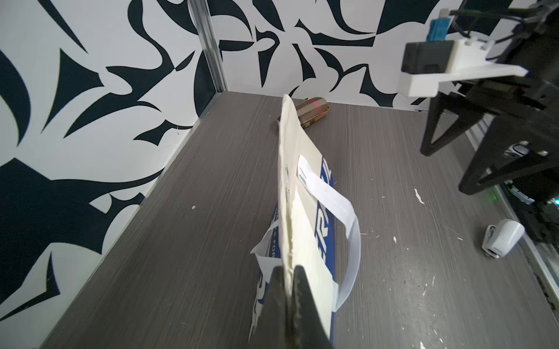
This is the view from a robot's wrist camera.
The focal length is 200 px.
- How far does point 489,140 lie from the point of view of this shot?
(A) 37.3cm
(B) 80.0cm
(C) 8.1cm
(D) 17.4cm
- D
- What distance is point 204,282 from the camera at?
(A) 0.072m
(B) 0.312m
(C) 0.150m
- B
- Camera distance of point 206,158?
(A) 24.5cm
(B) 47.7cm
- B
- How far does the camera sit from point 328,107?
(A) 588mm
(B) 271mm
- A
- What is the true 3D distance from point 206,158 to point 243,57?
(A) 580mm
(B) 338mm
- B
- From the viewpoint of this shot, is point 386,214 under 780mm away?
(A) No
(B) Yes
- B
